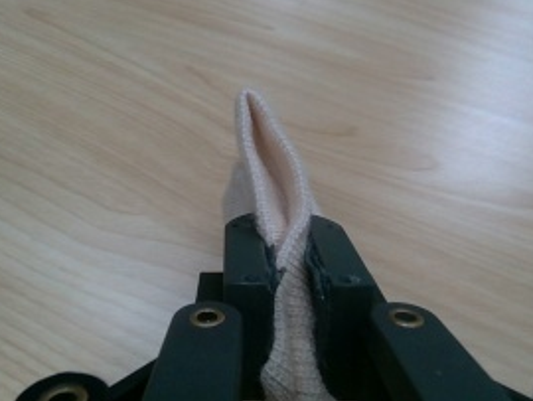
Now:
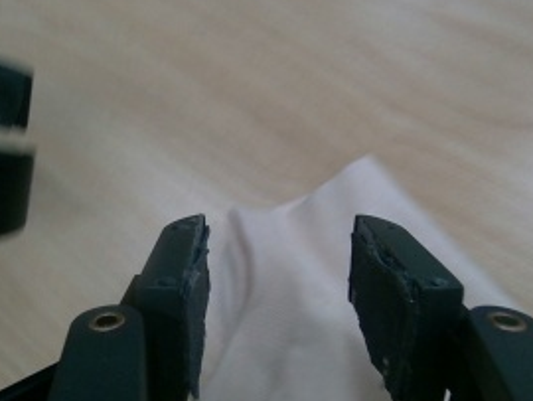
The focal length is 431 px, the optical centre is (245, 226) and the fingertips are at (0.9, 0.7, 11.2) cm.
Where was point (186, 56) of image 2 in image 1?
[23, 101]
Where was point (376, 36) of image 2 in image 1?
[208, 63]
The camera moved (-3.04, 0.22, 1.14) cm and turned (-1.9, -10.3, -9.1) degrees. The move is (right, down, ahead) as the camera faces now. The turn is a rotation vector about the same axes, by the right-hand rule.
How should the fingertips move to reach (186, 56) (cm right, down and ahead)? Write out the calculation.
Match in image 1: (23, 101)
Lens distortion: small
Corrected for the turn = (23, 101) rotated by (1.9, 10.3, 9.1) degrees = (133, 68)
Disparity in x = 133 - 186 = -53 px
Pixels from centre = 133 - 245 = -112 px
Depth = (focal length * move right - pixels from centre * move ahead) / disparity = (431 * (-3.04) - (-112) * 1.14) / (-53) = (-1310.24 - (-127.68)) / (-53) = -1182.56 / (-53) = 22.3 cm
Right of the camera = (x - centre x) * depth / focal length = (186 - 245) * 22.3 / 431 = -3.1 cm
Down from the camera = (y - centre y) * depth / focal length = (56 - 226) * 22.3 / 431 = -8.8 cm
Offset = (right, down, depth) - fingertips = (-3.1, -8.8, 22.3) - (0.9, 0.7, 11.2) = (-4.0, -9.5, 11.1) cm
Would closing now pinch that exact spot? no
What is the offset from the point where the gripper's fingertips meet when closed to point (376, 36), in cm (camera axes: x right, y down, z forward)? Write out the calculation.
Match in image 1: (208, 63)
Lens distortion: small
Corrected for the turn = (208, 63) rotated by (1.9, 10.3, 9.1) degrees = (313, 48)
Disparity in x = 313 - 376 = -63 px
Pixels from centre = 313 - 245 = 68 px
Depth = (focal length * move right - pixels from centre * move ahead) / disparity = (431 * (-3.04) - 68 * 1.14) / (-63) = (-1310.24 - 77.52) / (-63) = -1387.76 / (-63) = 22.0 cm
Right of the camera = (x - centre x) * depth / focal length = (376 - 245) * 22.0 / 431 = 6.7 cm
Down from the camera = (y - centre y) * depth / focal length = (36 - 226) * 22.0 / 431 = -9.7 cm
Offset = (right, down, depth) - fingertips = (6.7, -9.7, 22.0) - (0.9, 0.7, 11.2) = (5.8, -10.4, 10.8) cm
Would closing now pinch that exact spot? no
